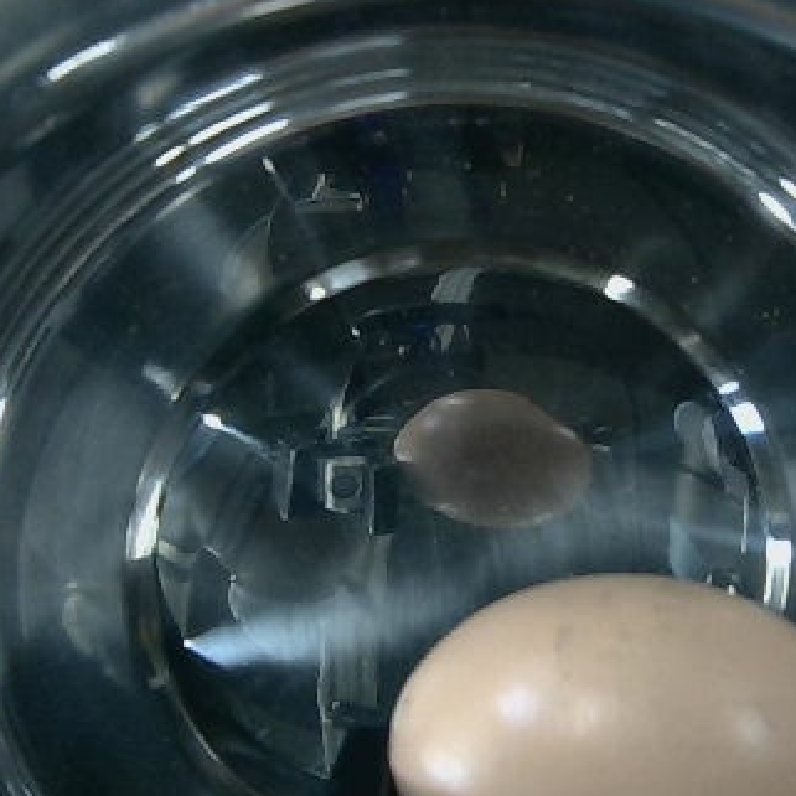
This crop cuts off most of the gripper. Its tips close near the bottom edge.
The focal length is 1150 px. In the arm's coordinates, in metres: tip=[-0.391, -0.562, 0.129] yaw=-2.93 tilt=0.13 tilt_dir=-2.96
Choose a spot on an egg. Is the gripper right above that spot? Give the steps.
Egg: pixel (636, 755)
Spot straight below the gripper: (628, 780)
Error right in the picture ≈ -0.004 m
Error up in the picture ≈ 0.017 m
Picture right, in the arm's axes = (cos(yaw), sin(yaw)) = (cos(-2.93), sin(-2.93)) = (-0.978, -0.210)
Picture up, in the arm's axes = (-sin(yaw), cos(yaw)) = (0.210, -0.978)
Move = error right × picture right + error up × picture up = -0.004 × (-0.978, -0.210) + 0.017 × (0.210, -0.978) = (0.007, -0.016) m
Goal = tip + move = (-0.391, -0.562) + (0.007, -0.016) = (-0.384, -0.578) m
Distance to move = √(0.007² + (-0.016)²) = 0.017 m
Lined up (within 0.02 m)? 0.017 < 0.02, so yes
